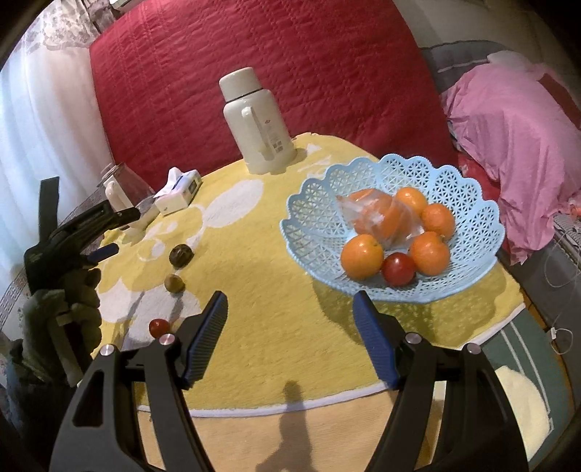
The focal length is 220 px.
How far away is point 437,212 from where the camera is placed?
18.1 cm

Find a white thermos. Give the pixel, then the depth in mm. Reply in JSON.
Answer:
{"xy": [257, 123], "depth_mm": 403}

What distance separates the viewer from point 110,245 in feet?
0.863

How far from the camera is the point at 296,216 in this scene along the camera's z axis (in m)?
0.227

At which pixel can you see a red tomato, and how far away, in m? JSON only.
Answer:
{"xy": [398, 269], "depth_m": 0.167}

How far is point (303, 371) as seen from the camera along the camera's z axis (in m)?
0.152

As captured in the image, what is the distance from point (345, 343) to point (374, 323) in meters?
0.090

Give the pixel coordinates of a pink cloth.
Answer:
(509,138)

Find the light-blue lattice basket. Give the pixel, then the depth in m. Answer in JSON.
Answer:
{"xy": [472, 203], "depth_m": 0.175}

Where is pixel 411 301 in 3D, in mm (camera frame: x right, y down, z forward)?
(73, 37, 113)

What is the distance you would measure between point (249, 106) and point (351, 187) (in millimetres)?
285

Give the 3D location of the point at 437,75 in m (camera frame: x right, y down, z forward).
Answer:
(0.897, -0.972, 0.838)

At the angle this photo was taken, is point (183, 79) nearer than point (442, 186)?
No

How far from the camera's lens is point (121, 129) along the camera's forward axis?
0.852 meters

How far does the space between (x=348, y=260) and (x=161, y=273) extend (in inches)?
12.09

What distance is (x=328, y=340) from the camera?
0.168 metres

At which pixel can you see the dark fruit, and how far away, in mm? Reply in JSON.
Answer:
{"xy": [180, 255], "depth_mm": 319}

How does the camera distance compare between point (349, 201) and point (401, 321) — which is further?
point (349, 201)

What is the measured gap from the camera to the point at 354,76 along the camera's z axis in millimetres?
786

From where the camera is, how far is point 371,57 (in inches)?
28.98

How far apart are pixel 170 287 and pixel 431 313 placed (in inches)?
11.89
